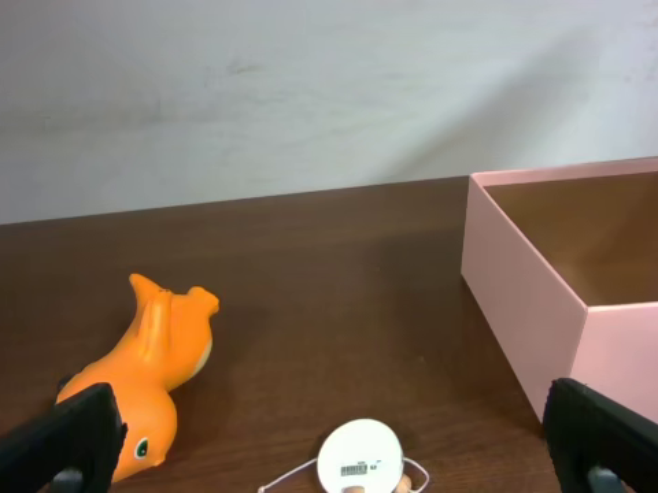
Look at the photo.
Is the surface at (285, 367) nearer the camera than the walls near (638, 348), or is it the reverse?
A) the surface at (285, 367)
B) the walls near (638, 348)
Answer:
B
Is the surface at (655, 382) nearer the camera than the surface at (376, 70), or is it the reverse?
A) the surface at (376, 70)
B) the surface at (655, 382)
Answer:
B
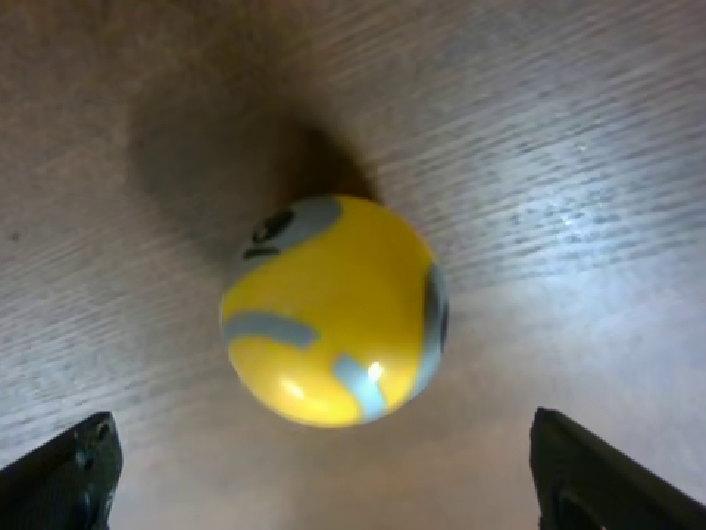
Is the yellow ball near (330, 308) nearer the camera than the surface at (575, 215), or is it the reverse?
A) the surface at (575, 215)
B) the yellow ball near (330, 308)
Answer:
B
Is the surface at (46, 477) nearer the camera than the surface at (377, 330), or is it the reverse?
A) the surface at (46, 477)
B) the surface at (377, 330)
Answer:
A
